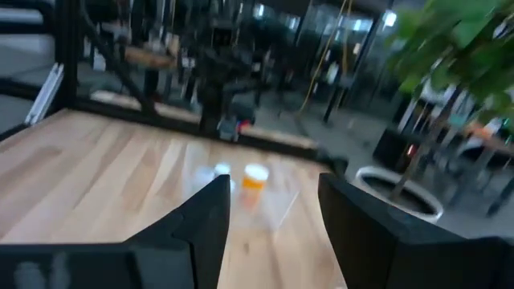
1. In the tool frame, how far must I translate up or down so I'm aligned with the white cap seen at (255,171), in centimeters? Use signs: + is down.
15.8
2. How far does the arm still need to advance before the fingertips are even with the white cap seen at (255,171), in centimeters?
33.6
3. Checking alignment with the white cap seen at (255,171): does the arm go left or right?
left
